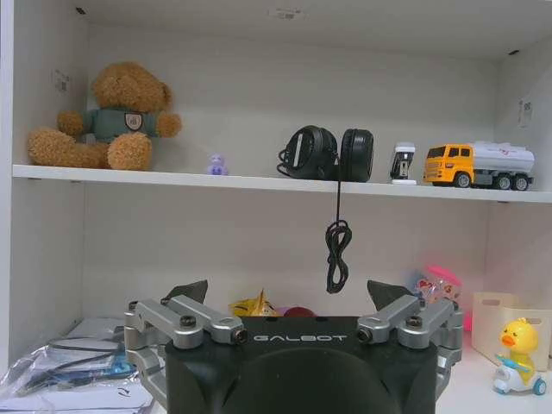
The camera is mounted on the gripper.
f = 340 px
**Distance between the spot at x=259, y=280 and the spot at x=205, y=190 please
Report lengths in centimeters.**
24.2 cm

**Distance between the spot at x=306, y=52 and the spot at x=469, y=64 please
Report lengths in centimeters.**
40.0 cm

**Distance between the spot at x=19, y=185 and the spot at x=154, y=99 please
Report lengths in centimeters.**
29.1 cm

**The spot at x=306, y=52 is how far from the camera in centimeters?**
76.7 cm

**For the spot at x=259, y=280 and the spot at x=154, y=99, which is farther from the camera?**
The spot at x=259, y=280

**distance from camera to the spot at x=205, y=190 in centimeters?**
76.1 cm

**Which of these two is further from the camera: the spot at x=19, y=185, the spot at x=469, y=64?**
The spot at x=469, y=64

